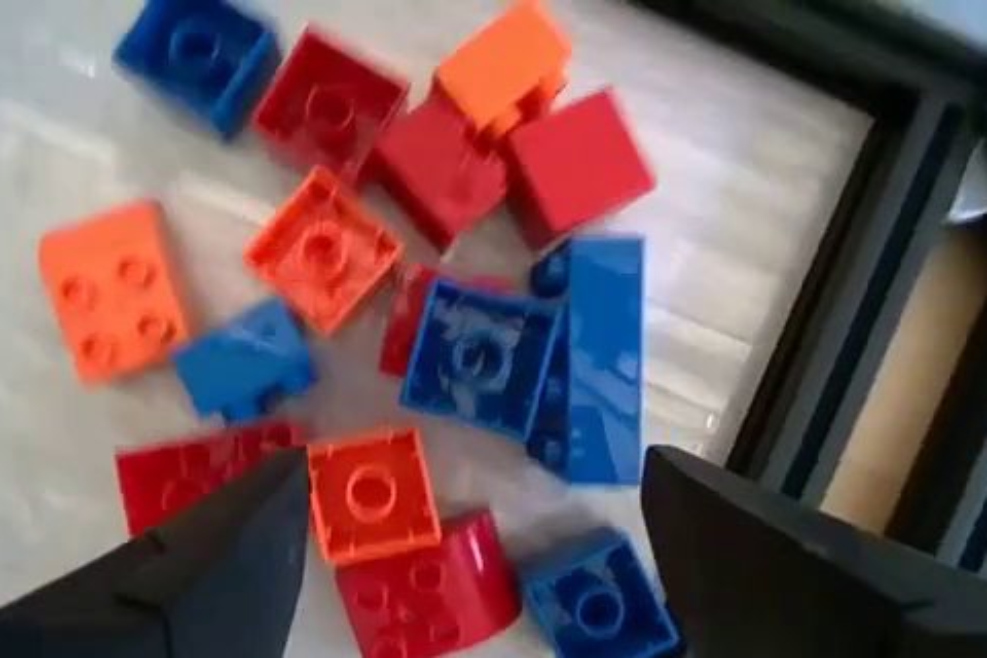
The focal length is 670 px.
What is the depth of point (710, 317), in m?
0.200
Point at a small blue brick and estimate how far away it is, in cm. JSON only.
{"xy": [478, 369], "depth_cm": 17.7}
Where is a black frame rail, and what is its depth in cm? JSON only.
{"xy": [948, 95], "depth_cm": 18.7}
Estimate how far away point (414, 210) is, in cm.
18.2
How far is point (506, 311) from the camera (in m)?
0.175
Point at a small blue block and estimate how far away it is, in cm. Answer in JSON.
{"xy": [593, 599], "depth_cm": 17.9}
